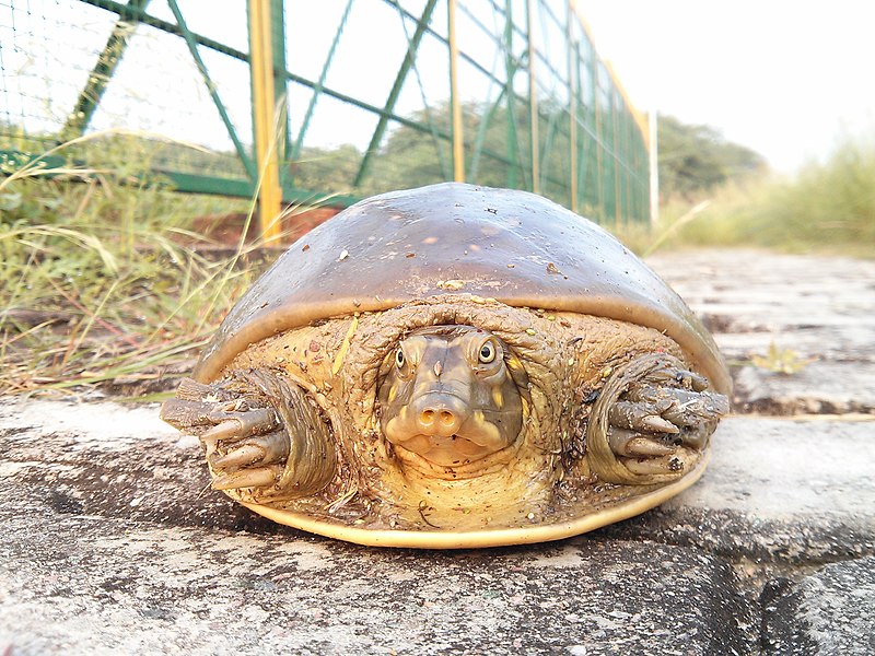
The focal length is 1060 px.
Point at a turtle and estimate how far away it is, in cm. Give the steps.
Pixel: (454, 375)
Edge pixels: (165, 401), (725, 366)
Apparent span = sqrt((725 - 165)^2 + (401 - 366)^2) = 561 px
Physical span ≈ 17.0 cm
Depth = focal length * physical span / apparent span = 1060 * 17.0 / 561 = 32.1 cm
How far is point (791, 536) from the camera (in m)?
0.294
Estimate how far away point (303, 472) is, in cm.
31.3
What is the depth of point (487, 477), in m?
0.317
